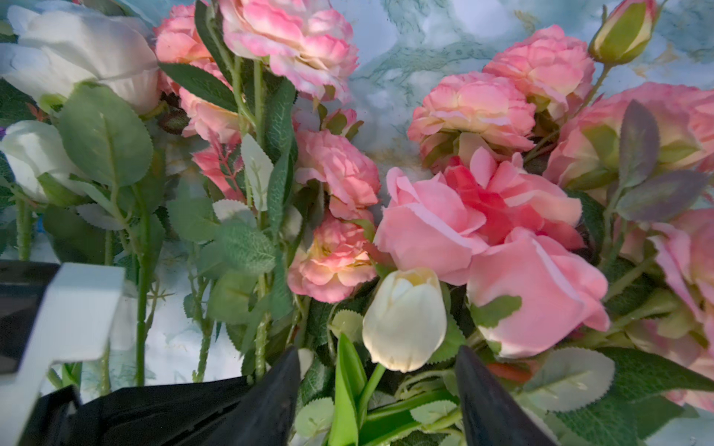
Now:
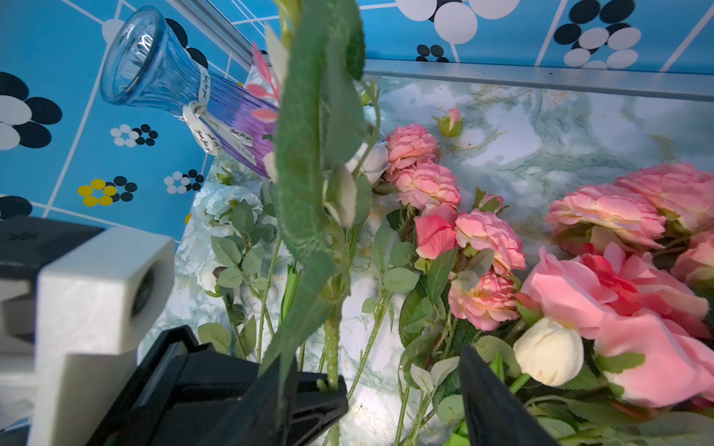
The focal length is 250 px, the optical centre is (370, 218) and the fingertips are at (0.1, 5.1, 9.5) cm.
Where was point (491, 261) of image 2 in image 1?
[325, 199]
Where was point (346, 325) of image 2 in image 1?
[177, 342]
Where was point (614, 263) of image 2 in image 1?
[481, 175]
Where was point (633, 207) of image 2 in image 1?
[500, 94]
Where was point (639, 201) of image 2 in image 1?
[506, 86]
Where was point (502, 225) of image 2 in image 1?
[337, 143]
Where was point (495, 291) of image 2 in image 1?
[339, 243]
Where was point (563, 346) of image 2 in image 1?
[417, 312]
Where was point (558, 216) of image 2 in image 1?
[420, 127]
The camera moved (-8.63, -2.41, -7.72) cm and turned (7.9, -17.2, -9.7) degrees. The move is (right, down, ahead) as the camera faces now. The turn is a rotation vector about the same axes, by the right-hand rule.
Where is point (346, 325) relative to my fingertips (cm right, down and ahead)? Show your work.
Match in image 1: (177, 342)
Lens distortion: small
Corrected for the turn = (177, 342) rotated by (-7.9, 17.2, 9.7) degrees = (251, 336)
Shift in x = 251 - 346 = -95 px
Pixels from centre = 251 - 370 = -119 px
Depth = (focal length · move right - pixels from centre · move ahead) / shift = (250 · (-8.63) - (-119) · (-7.72)) / (-95) = (-2157.5 - 918.68) / (-95) = -3076.18 / (-95) = 32.4 cm
Right of the camera ≈ -3.2 cm
Down from the camera ≈ 13.0 cm
Offset = (right, down, depth) - fingertips = (-3.2, 13.0, 32.4) - (0.1, 5.1, 9.5) = (-3.3, 7.9, 22.9) cm
Is that point where the fingertips would close? no
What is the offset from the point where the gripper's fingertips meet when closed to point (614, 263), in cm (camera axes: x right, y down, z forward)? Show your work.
Match in image 1: (481, 175)
Lens distortion: small, but non-square pixels can throw off triangulation
Estimated depth ≈ 19.2 cm
Right of the camera ≈ 18.8 cm
Down from the camera ≈ 3.3 cm
Offset = (right, down, depth) - fingertips = (18.8, 3.3, 19.2) - (0.1, 5.1, 9.5) = (18.7, -1.8, 9.7) cm
Is that point where the fingertips would close? no
